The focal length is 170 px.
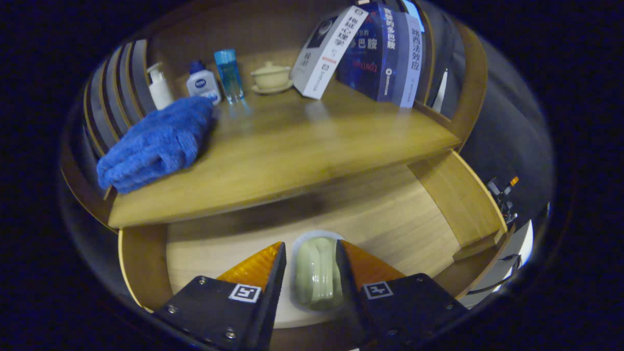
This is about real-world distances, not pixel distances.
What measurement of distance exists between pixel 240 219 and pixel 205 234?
0.215ft

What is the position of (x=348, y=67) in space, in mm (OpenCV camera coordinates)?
(79, -271, 289)

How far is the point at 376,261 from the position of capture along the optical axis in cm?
9.7

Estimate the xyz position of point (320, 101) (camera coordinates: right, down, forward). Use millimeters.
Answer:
(15, -143, 260)

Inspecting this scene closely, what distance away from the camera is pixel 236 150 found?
0.562 feet

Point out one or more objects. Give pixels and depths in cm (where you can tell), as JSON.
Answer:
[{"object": "white pump bottle", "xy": [158, 86]}, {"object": "lidded cream bowl", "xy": [270, 77], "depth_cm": 25.5}, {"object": "countertop", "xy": [297, 148], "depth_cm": 16.9}, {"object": "folded blue towel", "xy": [158, 143]}, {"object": "clear blue bottle", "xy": [228, 74]}, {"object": "open drawer", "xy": [441, 235], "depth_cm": 18.8}]

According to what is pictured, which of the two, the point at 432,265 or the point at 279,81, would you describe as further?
the point at 279,81

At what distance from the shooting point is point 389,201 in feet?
0.793

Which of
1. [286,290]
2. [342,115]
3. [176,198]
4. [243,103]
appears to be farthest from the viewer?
[243,103]

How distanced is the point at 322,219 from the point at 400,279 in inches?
6.56

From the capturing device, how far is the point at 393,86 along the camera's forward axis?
0.231 m

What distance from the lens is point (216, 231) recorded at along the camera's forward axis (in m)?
0.210

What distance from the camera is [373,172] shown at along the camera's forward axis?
0.155 meters

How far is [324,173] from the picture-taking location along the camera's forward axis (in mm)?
143

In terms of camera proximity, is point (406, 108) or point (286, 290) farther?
point (406, 108)

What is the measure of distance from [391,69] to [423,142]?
15.7cm

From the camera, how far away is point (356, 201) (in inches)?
9.66

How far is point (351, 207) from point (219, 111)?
0.308m
